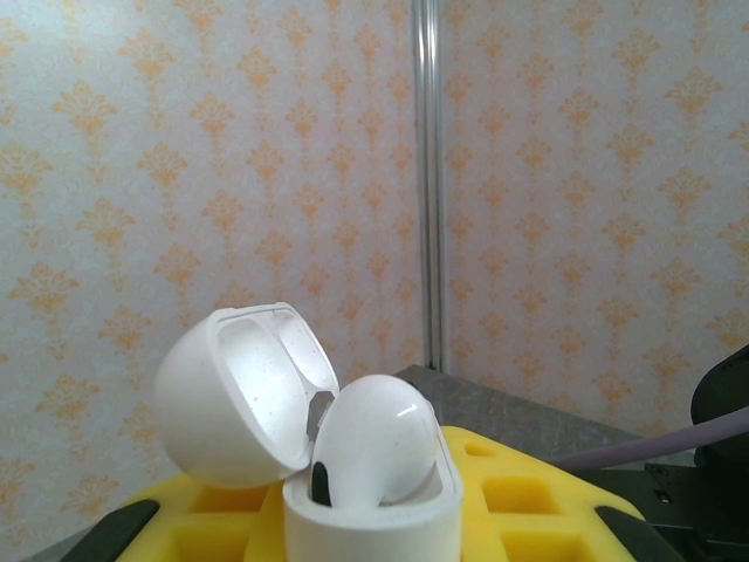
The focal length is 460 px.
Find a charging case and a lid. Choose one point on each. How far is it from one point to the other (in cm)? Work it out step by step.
Charging case: at (227, 397), depth ≈ 5.5 cm
Lid: at (251, 430), depth ≈ 5.6 cm
Difference in the image plane ≈ 0.5 cm
Depth difference = 5.6 - 5.5 = 0.1 cm
Total distance = √(difference in the image plane² + depth difference²) = √(0.5² + 0.1²) = 0.5 cm
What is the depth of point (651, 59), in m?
0.603
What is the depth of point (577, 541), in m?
0.058
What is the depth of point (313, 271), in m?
0.729
